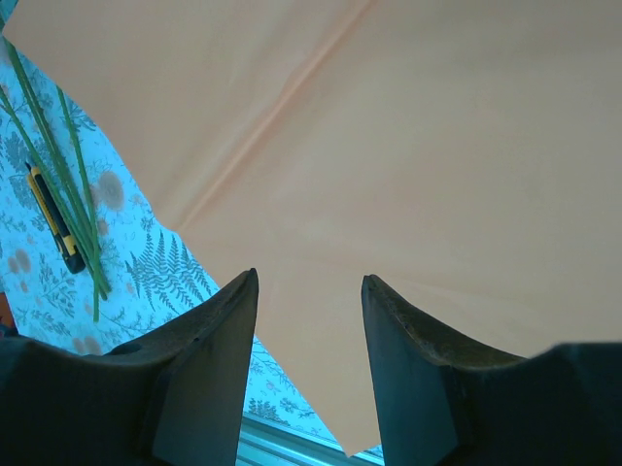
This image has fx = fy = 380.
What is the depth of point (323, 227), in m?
0.31
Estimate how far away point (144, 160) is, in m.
0.39
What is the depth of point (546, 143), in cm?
22.4
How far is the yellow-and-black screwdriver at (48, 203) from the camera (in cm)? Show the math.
Actual size: about 15.1 cm
Opposite edges: (30, 165), (79, 270)
Size in the image = sqrt((79 - 30)^2 + (270 - 165)^2) = 116 px
Distance from the camera = focal length * actual size / size in the image = 380 * 15.1 / 116 = 49.5 cm
